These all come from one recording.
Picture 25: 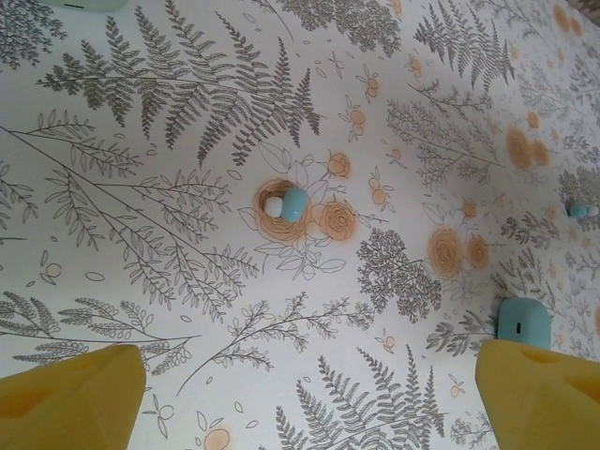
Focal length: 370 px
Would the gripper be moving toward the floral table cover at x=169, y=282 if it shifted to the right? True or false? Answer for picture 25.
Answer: False.
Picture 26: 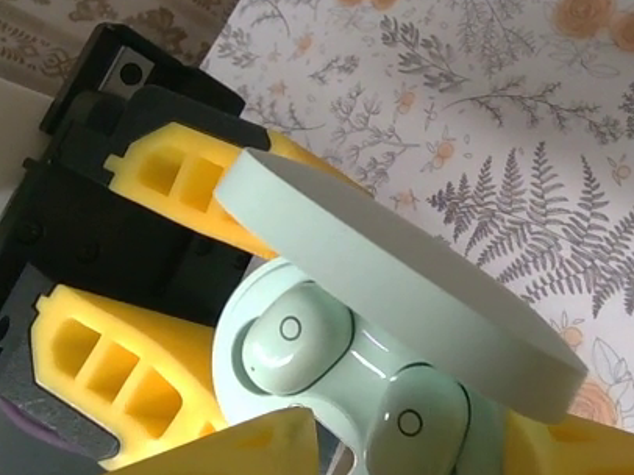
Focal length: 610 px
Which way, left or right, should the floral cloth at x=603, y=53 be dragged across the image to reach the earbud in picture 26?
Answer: Left.
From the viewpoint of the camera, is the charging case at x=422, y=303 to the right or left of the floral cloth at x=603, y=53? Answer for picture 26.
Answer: Left.
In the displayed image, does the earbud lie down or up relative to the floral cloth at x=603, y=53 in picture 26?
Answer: Down.
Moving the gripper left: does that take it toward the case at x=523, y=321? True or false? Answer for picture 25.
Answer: False.
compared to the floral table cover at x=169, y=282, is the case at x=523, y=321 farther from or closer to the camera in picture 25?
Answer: Farther.
